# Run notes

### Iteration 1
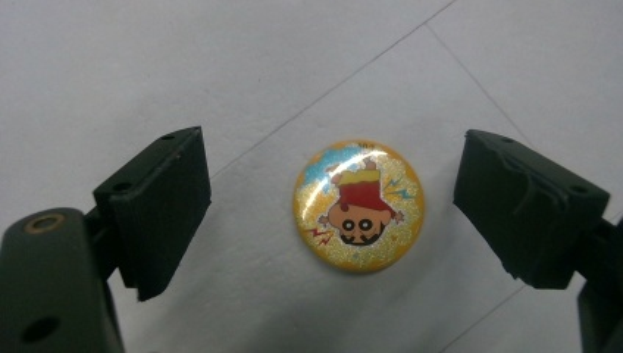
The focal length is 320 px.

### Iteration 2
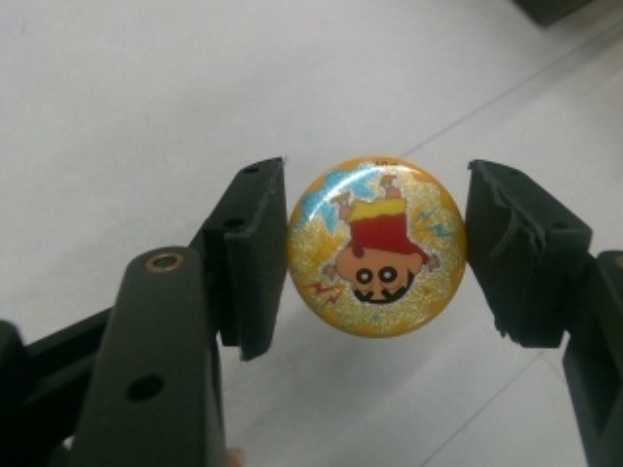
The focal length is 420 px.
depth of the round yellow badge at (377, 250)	9 centimetres.

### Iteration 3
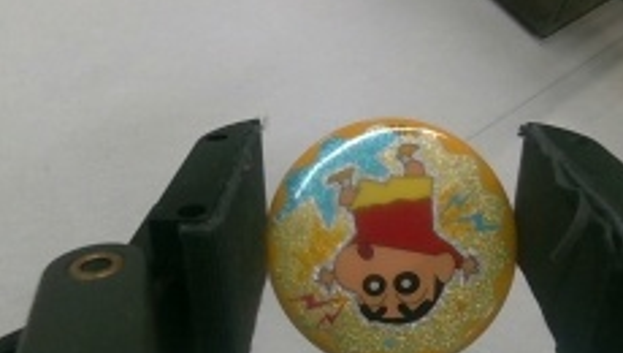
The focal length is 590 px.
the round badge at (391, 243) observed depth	9 centimetres.
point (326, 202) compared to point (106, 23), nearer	Point (326, 202).

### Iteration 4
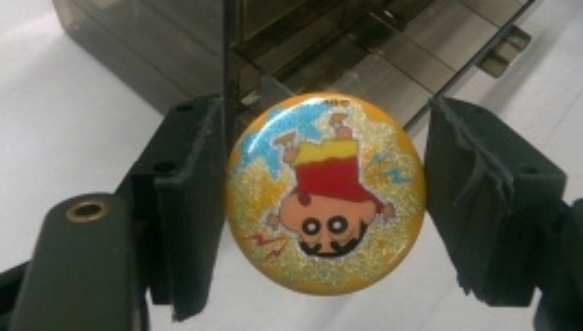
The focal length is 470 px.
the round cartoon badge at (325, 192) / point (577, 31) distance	31 centimetres.
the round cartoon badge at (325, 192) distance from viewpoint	9 centimetres.
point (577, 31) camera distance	32 centimetres.

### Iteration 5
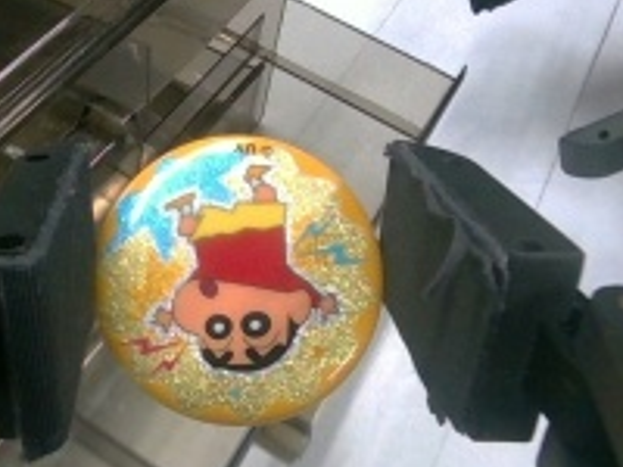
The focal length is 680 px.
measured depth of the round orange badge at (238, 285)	9 centimetres.
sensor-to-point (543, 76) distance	33 centimetres.
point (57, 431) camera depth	8 centimetres.
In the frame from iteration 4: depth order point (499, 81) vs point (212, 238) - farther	Point (499, 81).
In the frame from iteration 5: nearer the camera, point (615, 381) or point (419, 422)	Point (615, 381).
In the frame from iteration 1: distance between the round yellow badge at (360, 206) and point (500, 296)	5 centimetres.
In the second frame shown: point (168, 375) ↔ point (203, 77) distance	16 centimetres.
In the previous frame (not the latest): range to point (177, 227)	8 centimetres.
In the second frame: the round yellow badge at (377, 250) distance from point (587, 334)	4 centimetres.
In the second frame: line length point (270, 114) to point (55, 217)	9 centimetres.
